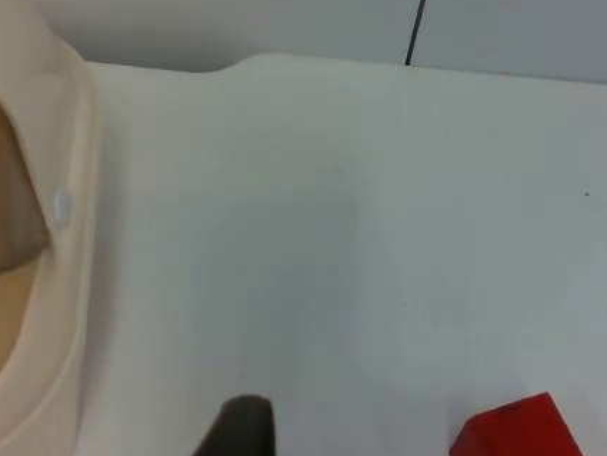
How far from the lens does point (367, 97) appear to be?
0.671 meters

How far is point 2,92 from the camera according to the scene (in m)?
0.337

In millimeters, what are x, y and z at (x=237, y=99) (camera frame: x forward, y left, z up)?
(659, 50, 98)

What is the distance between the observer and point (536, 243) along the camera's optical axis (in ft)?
1.972

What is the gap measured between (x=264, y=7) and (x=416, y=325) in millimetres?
265

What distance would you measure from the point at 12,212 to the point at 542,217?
0.384 meters

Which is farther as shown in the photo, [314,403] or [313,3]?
[313,3]

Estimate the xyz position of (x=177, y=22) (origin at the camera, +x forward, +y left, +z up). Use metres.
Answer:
(0.666, 0.096, 0.157)

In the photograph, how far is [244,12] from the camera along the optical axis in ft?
2.147

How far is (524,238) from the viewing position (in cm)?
60.4

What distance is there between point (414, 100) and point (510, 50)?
84 millimetres

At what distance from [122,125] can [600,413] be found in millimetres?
379

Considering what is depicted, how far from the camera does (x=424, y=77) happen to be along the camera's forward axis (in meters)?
0.688

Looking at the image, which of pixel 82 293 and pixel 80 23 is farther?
pixel 80 23

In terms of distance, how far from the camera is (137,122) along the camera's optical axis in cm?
63.7

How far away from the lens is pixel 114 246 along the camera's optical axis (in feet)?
1.882

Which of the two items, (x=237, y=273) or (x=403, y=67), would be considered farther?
(x=403, y=67)
